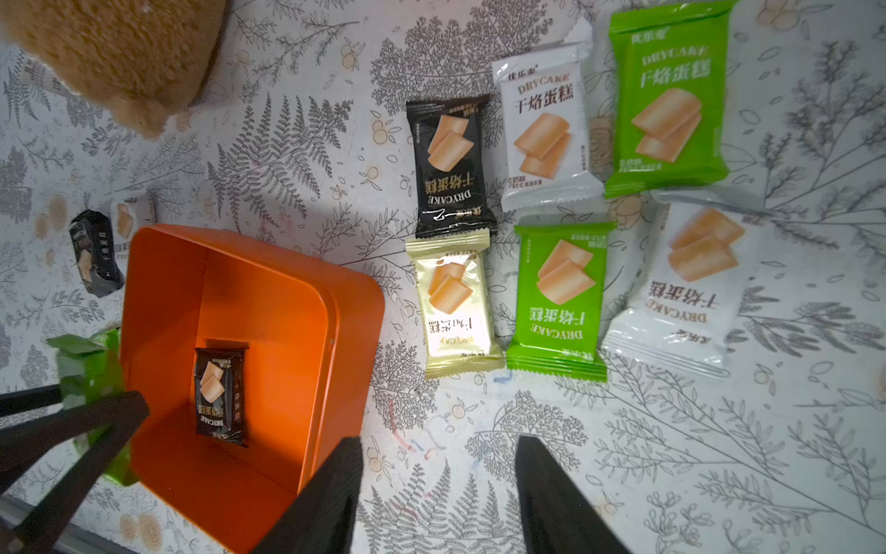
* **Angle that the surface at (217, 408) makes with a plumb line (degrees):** 87
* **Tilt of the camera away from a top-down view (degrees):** 19
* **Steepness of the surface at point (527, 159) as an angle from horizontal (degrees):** 1
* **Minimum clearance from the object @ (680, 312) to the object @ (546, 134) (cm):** 2
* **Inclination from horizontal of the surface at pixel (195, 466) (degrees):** 86
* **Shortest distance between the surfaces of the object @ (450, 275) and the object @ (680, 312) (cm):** 5
